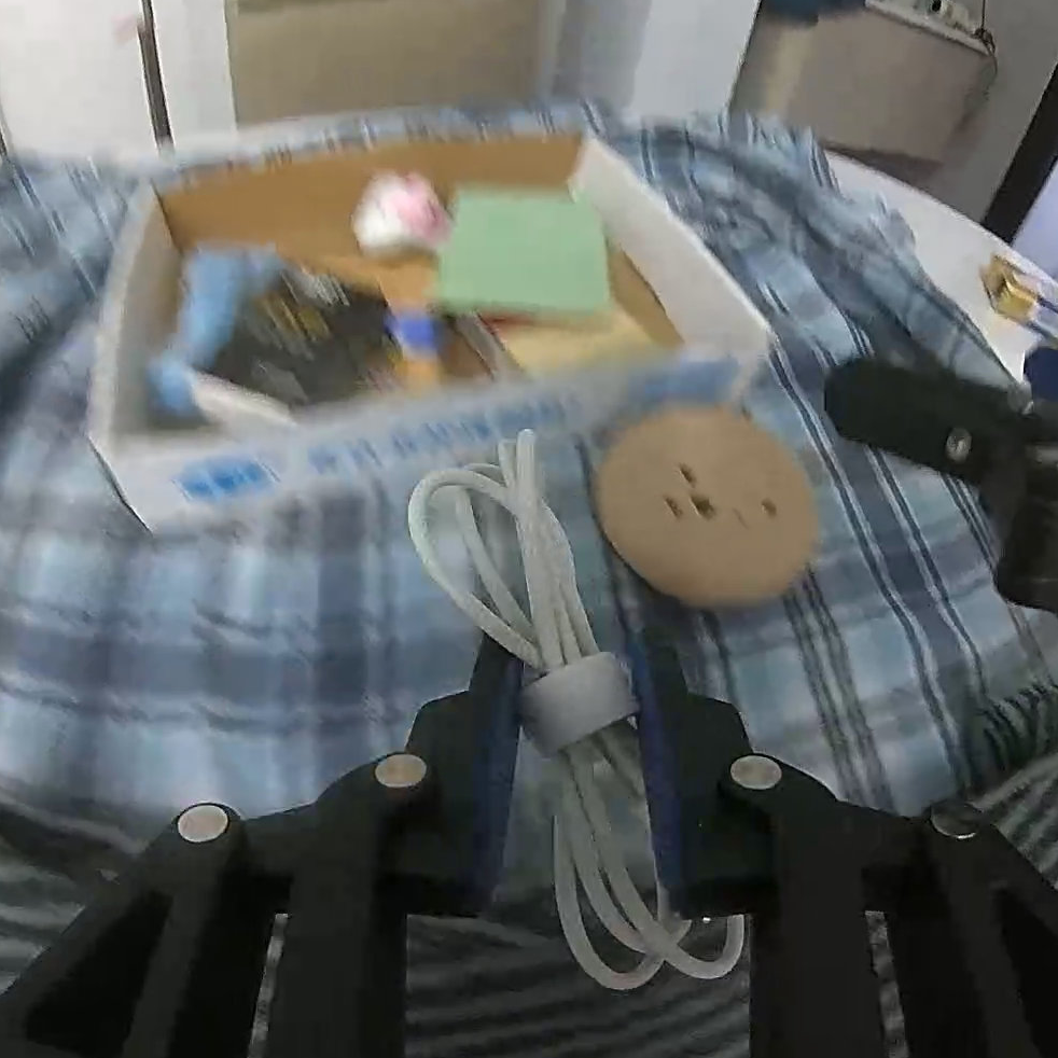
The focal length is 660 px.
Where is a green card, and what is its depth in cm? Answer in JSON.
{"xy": [519, 250], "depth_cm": 26.8}
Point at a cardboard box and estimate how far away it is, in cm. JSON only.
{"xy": [297, 206], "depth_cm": 29.9}
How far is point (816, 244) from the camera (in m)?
0.331
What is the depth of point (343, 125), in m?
0.394
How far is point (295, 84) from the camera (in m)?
0.884
